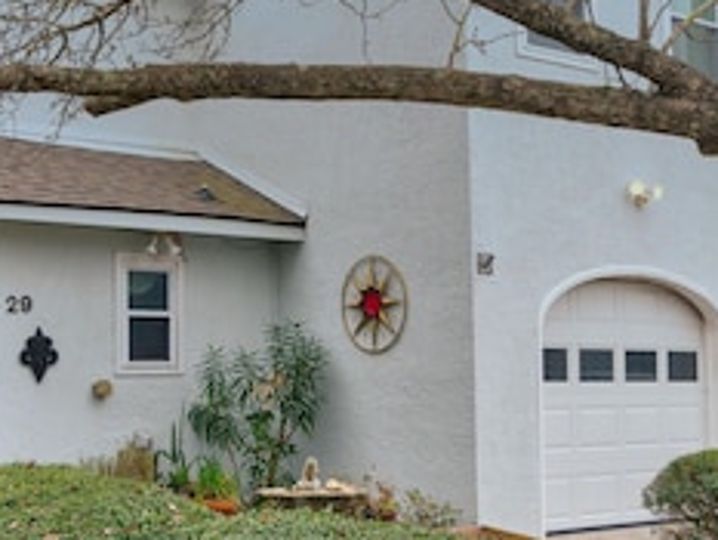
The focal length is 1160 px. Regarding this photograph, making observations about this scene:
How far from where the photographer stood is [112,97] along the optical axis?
4265 mm

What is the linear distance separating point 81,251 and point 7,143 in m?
1.38

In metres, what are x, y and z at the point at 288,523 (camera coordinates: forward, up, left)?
(4.81, -1.05, 0.30)

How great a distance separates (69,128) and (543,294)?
5028 mm

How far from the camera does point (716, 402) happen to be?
12.8 metres

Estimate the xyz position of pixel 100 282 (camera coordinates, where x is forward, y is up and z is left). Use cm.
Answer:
(1074, -12, 246)

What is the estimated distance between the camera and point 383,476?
1107 cm

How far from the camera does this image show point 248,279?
1195 centimetres

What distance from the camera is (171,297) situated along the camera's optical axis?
11258 mm

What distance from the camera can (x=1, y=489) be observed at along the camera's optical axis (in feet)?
16.8

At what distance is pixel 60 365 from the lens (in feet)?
34.1

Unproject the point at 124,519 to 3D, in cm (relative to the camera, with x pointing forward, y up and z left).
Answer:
(471, -103, 97)

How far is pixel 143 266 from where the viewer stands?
11.1 m

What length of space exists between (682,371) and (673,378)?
0.17 meters

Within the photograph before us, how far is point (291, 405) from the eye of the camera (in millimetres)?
11312

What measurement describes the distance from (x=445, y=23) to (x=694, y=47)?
369cm
